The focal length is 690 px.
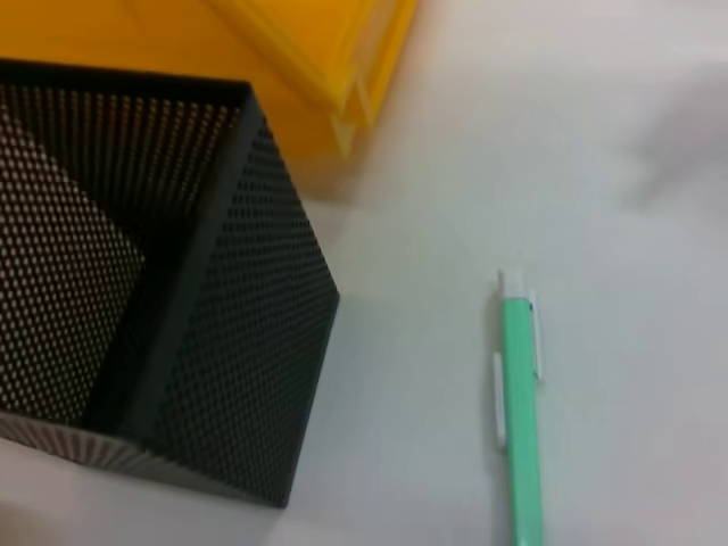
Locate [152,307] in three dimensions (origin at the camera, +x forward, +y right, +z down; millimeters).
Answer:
(236, -69, 11)

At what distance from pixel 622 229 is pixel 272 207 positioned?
12.9 cm

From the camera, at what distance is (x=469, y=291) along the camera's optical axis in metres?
0.230

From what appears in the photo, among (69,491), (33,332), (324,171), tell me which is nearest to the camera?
(33,332)

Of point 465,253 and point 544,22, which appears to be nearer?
point 465,253

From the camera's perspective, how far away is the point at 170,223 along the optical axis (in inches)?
8.18

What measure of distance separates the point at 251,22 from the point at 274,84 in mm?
26

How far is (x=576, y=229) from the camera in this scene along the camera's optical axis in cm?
23.4

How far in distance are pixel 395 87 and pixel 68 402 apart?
16.3 centimetres

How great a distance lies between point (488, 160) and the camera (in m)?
0.250

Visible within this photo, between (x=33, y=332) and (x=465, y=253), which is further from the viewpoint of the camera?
(x=465, y=253)

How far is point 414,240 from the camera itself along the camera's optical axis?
0.791ft

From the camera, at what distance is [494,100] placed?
26.2 cm

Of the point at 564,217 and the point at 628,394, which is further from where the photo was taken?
the point at 564,217

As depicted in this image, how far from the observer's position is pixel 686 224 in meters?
0.228

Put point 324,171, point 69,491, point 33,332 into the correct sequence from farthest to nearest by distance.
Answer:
point 324,171, point 69,491, point 33,332

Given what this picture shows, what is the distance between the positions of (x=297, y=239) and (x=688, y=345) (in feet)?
0.406

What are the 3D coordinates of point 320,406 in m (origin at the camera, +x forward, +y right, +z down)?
(0.220, -0.011, 0.042)

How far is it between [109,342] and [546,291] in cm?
14.4

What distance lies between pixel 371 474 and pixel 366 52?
131 millimetres

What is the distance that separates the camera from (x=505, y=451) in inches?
8.11

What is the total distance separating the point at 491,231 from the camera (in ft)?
0.781

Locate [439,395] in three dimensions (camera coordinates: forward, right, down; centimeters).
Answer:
(21.6, 2.6, 3.7)
